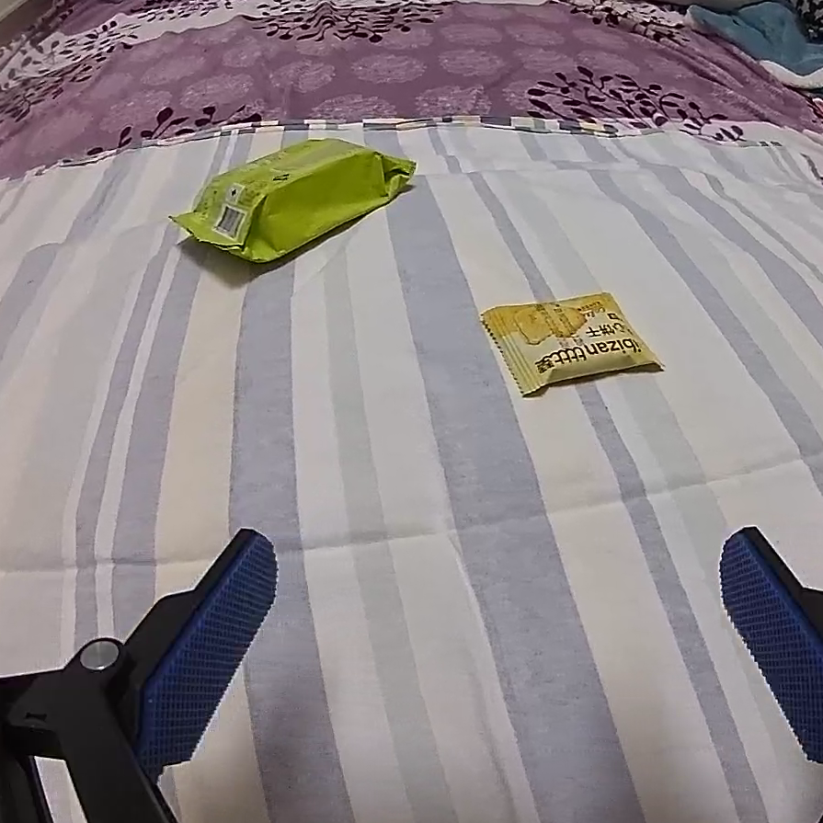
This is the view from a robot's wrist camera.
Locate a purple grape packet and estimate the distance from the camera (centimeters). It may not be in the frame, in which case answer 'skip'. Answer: skip
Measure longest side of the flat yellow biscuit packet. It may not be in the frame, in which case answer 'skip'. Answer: 6.5 cm.
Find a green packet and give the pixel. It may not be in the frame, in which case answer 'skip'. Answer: column 292, row 198
